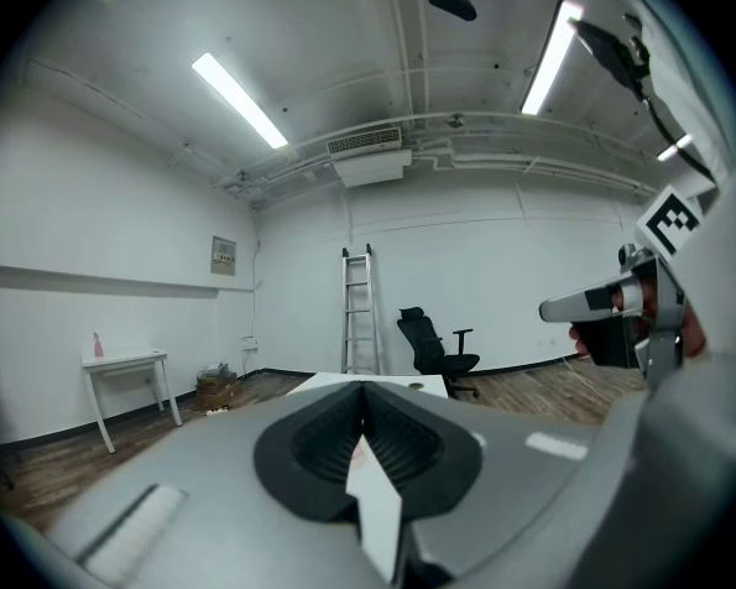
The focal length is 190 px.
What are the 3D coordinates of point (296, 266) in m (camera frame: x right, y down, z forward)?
(-0.991, -0.386, 2.459)

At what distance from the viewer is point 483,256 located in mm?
2057

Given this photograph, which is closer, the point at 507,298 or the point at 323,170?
the point at 507,298

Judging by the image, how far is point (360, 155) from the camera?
172.6 centimetres

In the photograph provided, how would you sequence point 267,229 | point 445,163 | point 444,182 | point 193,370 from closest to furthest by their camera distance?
point 193,370, point 445,163, point 444,182, point 267,229

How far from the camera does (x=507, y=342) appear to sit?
77.35 inches

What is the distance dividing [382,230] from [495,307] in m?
1.680

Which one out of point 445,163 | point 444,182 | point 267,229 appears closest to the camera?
point 445,163

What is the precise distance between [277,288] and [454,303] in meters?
2.343

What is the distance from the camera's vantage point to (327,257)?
2.394 m

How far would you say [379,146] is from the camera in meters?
1.622

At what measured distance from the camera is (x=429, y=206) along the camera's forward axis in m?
2.196

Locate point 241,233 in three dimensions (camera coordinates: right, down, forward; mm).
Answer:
(-1821, -889, 2307)

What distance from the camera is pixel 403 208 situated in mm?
2259

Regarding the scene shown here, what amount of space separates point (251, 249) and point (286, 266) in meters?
0.674

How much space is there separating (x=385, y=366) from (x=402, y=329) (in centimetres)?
63.3

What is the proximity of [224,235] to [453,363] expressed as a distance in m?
3.039

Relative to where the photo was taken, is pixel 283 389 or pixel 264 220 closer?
pixel 283 389

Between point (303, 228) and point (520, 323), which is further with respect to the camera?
point (303, 228)

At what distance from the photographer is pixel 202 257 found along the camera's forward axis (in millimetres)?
1716

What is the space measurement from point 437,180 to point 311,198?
1.785m

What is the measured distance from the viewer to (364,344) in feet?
7.480

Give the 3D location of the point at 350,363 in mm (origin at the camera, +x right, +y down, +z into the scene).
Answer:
(-218, 881, 2301)
